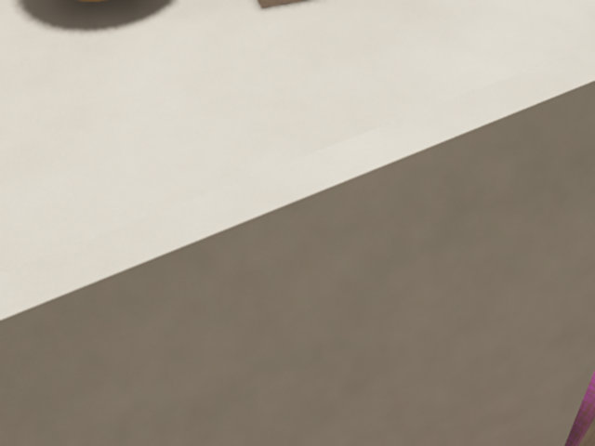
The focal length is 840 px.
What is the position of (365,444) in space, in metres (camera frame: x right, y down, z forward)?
(0.032, 0.102, 0.387)

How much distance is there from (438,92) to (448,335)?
11.7 cm

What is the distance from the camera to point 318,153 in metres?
0.27

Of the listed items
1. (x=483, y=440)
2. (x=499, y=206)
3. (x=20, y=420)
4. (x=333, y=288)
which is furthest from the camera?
(x=483, y=440)

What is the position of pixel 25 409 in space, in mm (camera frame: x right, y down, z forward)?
(-82, 56, 252)

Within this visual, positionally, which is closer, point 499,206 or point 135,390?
point 135,390

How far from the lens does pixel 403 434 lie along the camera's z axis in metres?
0.40

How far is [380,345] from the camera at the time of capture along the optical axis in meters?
0.34

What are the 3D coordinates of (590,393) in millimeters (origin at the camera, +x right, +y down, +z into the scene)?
(200, 116, 571)

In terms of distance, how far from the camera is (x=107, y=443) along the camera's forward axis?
0.28 metres

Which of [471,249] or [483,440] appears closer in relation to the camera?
[471,249]

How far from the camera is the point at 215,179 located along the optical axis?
0.26 meters

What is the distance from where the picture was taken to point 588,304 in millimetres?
412

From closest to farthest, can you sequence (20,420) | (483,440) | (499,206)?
(20,420) < (499,206) < (483,440)

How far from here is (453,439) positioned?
435 millimetres

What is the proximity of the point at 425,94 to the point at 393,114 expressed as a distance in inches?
0.63

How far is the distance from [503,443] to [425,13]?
0.27 m

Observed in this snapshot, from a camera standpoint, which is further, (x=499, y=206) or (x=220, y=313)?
(x=499, y=206)

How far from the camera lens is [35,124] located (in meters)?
0.28

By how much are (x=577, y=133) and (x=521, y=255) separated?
0.06 m

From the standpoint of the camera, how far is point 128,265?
23.7 cm

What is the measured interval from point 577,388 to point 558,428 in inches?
1.59

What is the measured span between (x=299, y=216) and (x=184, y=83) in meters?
0.07
